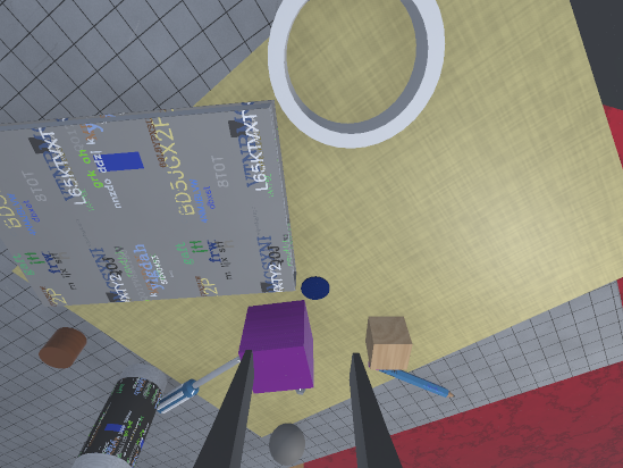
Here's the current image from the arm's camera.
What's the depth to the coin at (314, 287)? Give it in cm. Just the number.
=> 30
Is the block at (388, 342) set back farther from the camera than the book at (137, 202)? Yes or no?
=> Yes
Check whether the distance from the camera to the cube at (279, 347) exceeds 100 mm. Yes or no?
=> Yes
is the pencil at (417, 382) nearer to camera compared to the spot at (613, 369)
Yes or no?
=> Yes
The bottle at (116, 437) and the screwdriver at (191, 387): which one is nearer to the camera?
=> bottle
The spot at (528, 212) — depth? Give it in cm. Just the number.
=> 26
